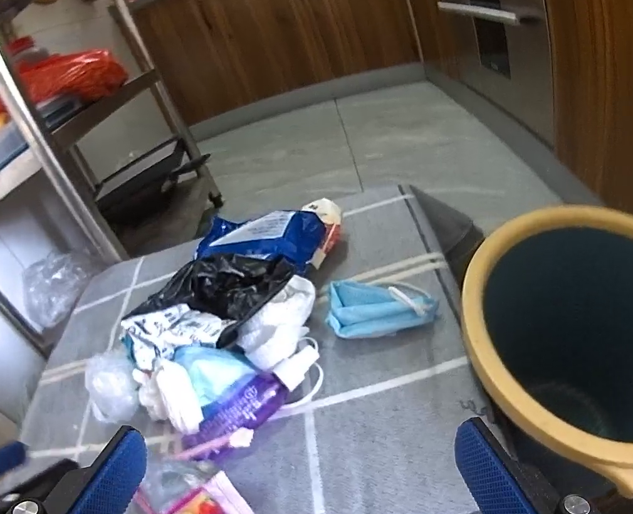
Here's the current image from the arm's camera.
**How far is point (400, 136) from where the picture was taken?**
About 1.175m.

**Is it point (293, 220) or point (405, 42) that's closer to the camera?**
Point (293, 220).

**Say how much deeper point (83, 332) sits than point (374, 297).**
About 0.145m.

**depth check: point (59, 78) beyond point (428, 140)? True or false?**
False.

